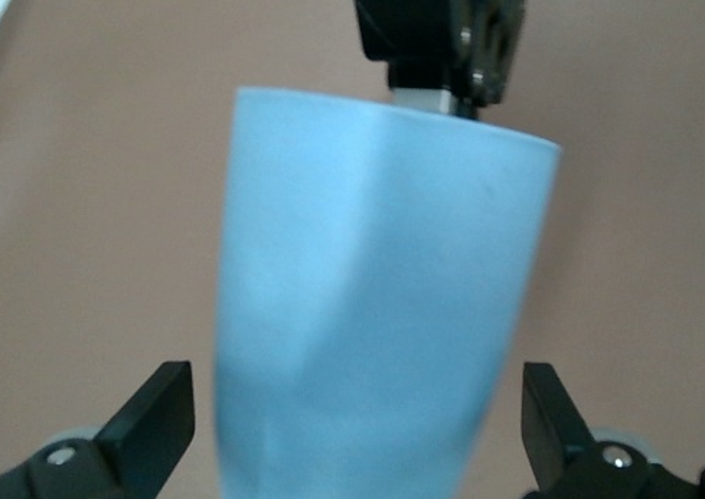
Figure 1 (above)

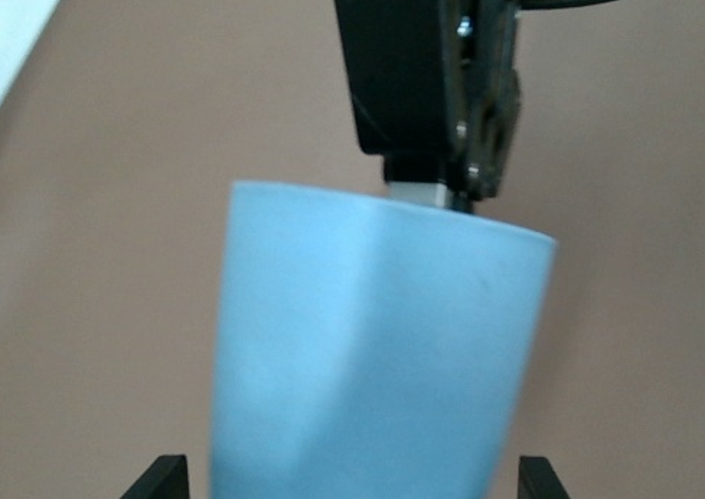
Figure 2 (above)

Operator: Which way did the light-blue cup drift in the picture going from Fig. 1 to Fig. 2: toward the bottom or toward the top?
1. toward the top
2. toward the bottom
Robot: 2
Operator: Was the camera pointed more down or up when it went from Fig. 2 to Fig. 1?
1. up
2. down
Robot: 2
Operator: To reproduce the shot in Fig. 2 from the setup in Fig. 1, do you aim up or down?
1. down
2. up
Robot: 2
